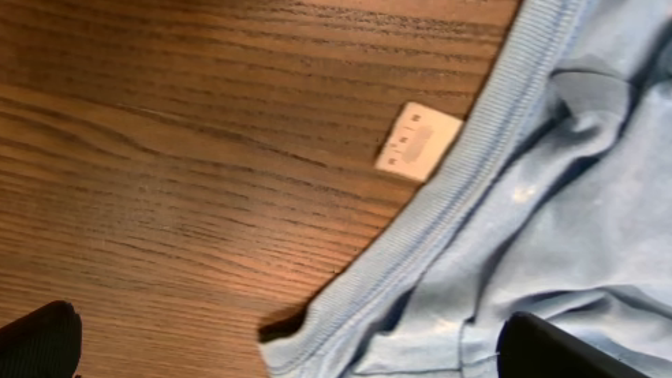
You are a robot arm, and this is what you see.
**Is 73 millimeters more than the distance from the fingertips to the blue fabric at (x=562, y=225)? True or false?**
false

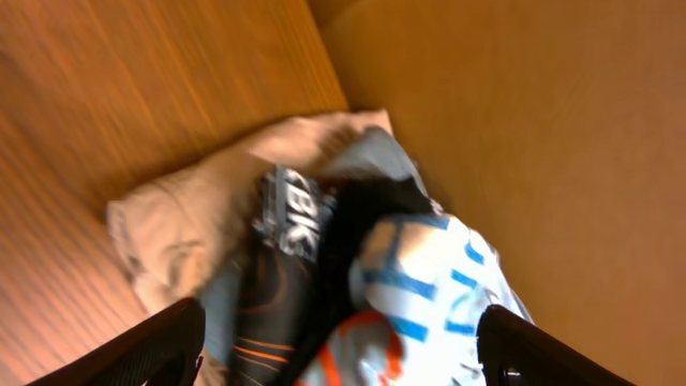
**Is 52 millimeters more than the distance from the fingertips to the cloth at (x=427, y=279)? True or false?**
false

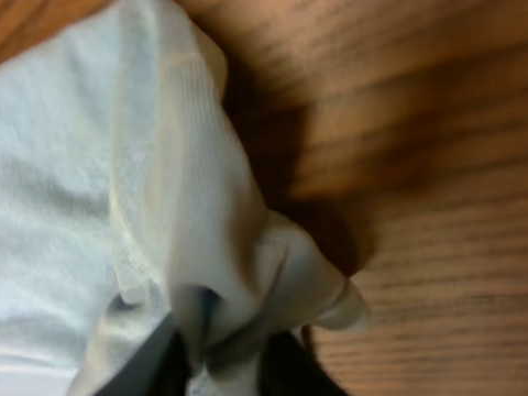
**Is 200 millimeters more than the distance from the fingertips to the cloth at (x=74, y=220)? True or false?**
true

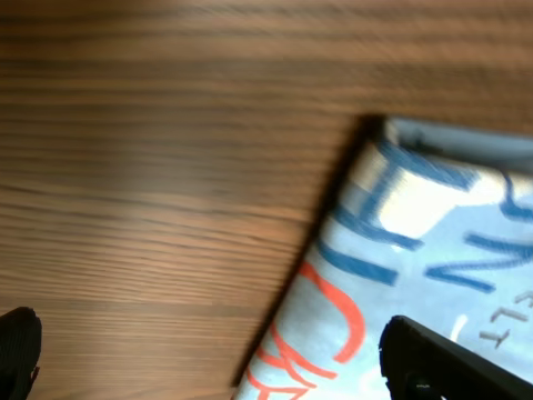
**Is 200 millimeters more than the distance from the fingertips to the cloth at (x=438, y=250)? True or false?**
true

